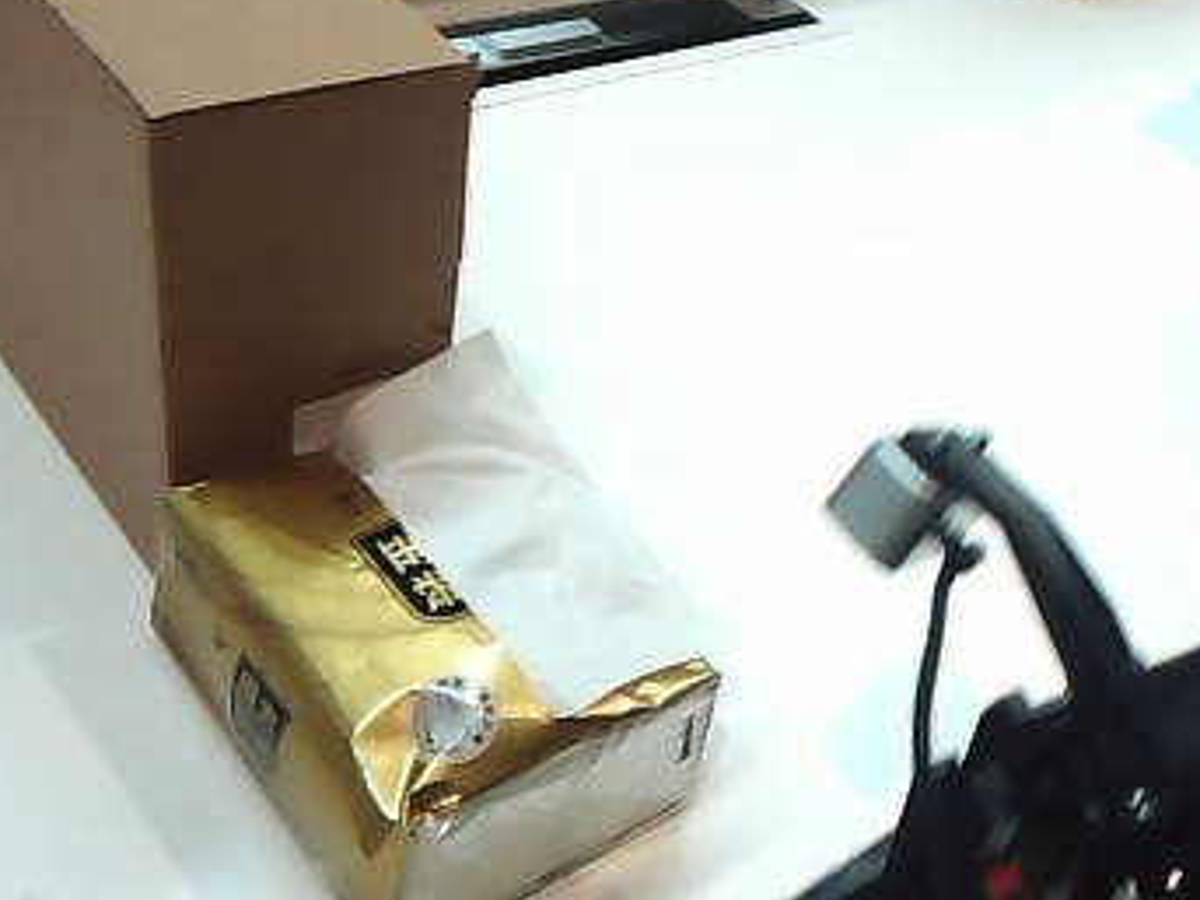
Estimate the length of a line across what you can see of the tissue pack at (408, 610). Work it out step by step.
Physical span ≈ 13.8 cm
Edges: (306, 460), (580, 862)
Span in pixels = √((580 - 306)² + (862 - 460)²) = 486 px
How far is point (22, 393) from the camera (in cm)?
54.1
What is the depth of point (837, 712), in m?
0.512
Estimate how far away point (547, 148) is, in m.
0.755
